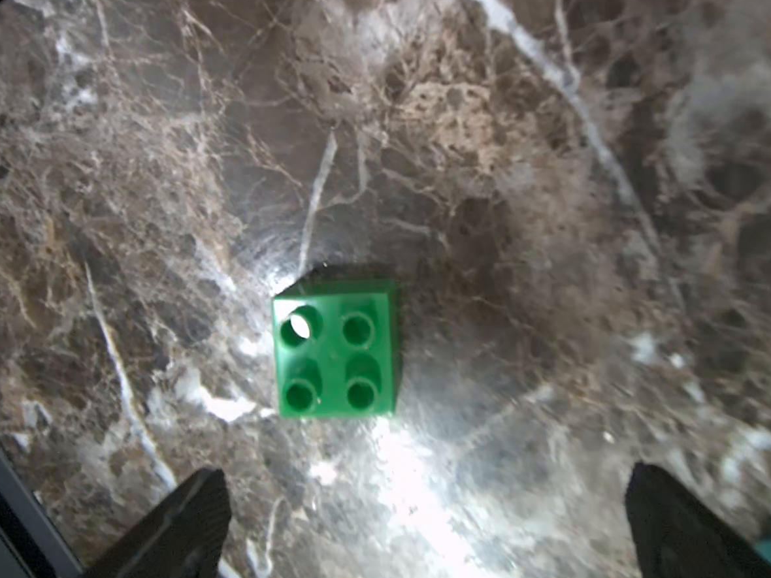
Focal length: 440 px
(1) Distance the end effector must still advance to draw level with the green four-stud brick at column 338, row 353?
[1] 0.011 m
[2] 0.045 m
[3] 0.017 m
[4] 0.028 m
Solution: 4
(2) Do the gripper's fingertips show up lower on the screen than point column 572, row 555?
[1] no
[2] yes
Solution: 1
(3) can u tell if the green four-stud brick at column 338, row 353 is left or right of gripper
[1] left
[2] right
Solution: 1
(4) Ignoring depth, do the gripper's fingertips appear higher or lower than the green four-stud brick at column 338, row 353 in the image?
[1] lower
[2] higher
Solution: 1
